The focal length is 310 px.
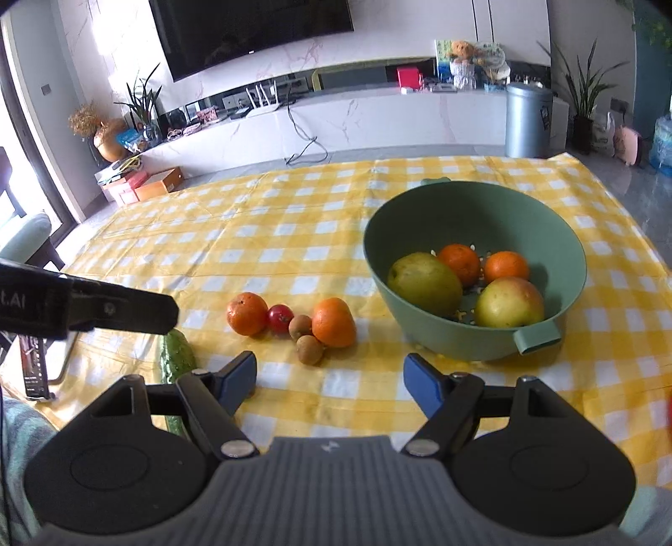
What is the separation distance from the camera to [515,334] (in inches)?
6.75

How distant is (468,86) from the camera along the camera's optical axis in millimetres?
1409

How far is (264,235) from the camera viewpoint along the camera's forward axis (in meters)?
0.455

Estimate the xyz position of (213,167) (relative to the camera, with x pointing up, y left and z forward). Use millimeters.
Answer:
(782, 788, 1919)

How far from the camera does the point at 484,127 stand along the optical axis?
1.453m

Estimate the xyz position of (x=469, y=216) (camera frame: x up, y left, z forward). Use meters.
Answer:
(0.075, -0.156, 0.325)

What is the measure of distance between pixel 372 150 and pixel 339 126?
0.760 feet

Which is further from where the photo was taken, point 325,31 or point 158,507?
point 325,31

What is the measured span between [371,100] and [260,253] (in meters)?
1.465

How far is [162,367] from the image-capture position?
266 mm

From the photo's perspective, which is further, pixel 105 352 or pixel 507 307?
pixel 105 352

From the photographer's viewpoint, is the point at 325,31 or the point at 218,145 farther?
the point at 218,145

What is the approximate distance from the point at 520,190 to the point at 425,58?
1.582 meters

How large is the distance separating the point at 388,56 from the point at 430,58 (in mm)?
250

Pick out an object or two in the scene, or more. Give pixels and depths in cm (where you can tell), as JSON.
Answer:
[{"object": "green bowl", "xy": [419, 310]}, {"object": "round green plastic colander", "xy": [474, 339], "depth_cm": 19.2}]

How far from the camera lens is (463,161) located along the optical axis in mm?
520

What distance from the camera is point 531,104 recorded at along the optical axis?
108.6 cm

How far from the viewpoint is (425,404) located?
105mm
